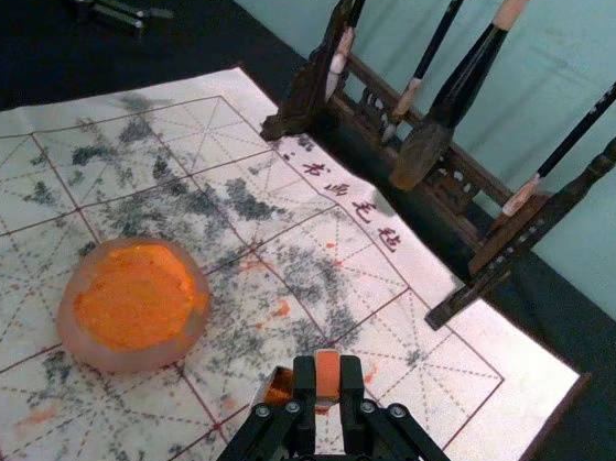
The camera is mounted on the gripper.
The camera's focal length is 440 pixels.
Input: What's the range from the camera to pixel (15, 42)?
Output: The distance from the camera to pixel (15, 42) is 0.451 meters.
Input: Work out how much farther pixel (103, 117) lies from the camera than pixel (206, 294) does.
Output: Measured from the camera, pixel (103, 117) sits behind pixel (206, 294) by 0.114 meters.
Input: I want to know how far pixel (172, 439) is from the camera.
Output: Relative to the camera, pixel (172, 439) sits at a depth of 0.252 meters.
